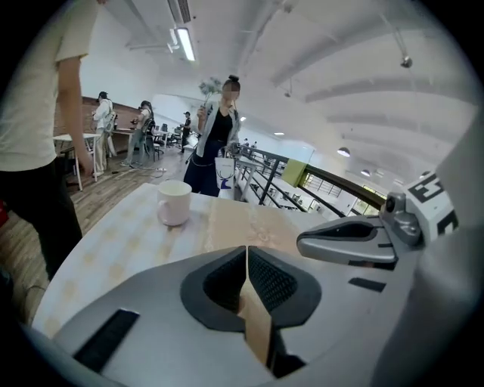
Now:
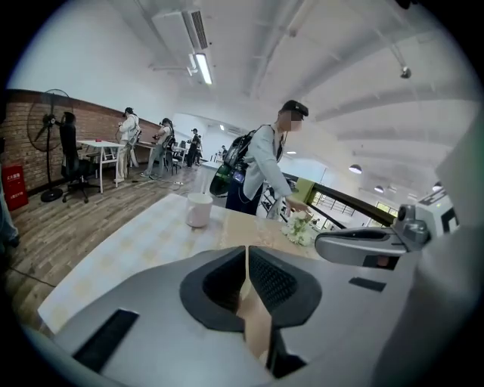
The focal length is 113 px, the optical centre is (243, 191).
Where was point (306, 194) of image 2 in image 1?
[297, 176]
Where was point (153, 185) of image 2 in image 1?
[134, 174]
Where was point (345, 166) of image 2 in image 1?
[334, 149]
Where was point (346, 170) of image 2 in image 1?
[334, 152]
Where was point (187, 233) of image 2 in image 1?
[163, 234]
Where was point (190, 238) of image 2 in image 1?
[167, 241]
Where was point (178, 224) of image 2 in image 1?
[150, 223]
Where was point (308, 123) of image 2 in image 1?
[297, 103]
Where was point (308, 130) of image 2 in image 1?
[297, 110]
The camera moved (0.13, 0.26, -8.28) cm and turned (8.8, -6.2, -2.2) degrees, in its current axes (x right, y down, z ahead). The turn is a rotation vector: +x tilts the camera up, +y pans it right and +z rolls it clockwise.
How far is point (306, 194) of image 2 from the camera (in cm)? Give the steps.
In image 1: (297, 176)
Lens distortion: small
With the camera's turn undone = (297, 176) rotated by (-8.8, 6.2, 2.2) degrees = (313, 196)
Parallax in x = 313 - 306 = 7 px, too small to triangulate
Estimated depth ≈ 108.9 cm
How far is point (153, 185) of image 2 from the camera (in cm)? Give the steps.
In image 1: (134, 174)
Lens distortion: too large to triangulate
Estimated depth ≈ 196.1 cm
